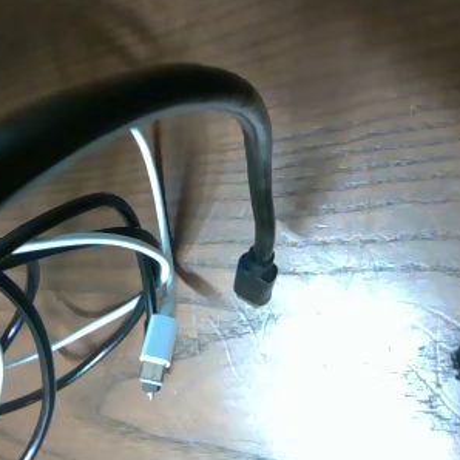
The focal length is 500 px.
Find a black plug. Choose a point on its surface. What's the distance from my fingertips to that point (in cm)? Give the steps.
Where the fingertips would meet: pixel (193, 379), depth ≈ 9.5 cm
Black plug: pixel (255, 278), depth ≈ 17.2 cm
Forward = object depth - fingertip depth = 17.2 - 9.5 = 7.7 cm
Right of the fingertips ≈ 2.1 cm
Down from the fingertips ≈ -0.6 cm
Total distance = √(forward² + right² + down²) = √(7.7² + 2.1² + (-0.6)²) = 8.0 cm
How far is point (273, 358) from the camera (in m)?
0.182
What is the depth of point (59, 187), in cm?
20.7
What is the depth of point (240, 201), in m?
0.175
